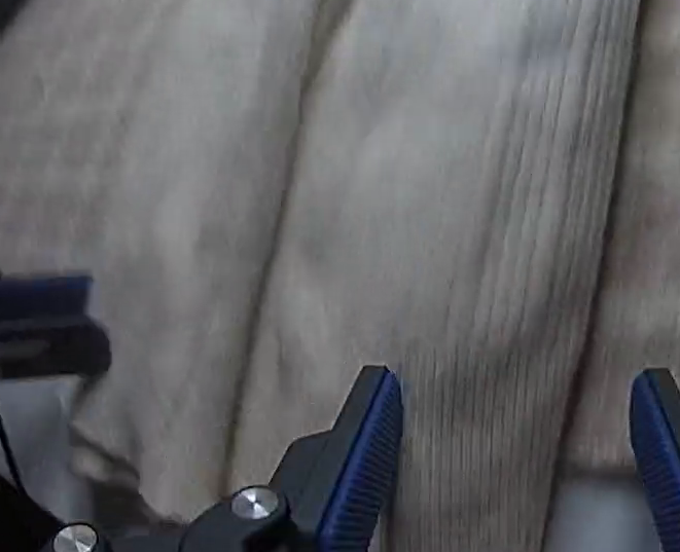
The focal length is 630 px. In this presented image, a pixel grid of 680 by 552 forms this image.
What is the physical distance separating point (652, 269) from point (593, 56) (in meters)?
0.050

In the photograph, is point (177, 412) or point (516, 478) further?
point (177, 412)

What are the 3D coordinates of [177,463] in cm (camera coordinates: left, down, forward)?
(4.8, 5.2, 17.0)

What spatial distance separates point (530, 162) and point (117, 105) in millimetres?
206

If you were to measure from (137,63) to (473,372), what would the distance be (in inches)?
8.71

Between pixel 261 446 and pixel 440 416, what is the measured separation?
2.26 inches

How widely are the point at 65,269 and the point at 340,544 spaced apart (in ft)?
0.691

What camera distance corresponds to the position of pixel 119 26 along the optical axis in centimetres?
29.5

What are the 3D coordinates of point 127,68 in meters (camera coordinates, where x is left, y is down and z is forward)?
(0.104, -0.091, 0.273)

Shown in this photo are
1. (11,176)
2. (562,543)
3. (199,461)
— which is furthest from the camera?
(11,176)

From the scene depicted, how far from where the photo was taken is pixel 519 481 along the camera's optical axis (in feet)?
0.383

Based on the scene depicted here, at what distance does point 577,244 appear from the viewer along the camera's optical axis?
0.120 meters

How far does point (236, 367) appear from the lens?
169 mm

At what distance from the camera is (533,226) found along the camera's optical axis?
0.122 metres

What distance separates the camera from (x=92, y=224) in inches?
9.73

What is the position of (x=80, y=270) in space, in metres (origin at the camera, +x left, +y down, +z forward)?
(0.107, 0.000, 0.243)

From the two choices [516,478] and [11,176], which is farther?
[11,176]

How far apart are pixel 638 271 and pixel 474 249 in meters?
0.033

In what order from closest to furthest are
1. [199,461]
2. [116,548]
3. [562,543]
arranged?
[116,548] → [562,543] → [199,461]

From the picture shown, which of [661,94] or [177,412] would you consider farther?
[177,412]

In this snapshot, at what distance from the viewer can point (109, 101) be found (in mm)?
273

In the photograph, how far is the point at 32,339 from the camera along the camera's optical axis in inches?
7.53

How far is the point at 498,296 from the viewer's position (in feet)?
0.398
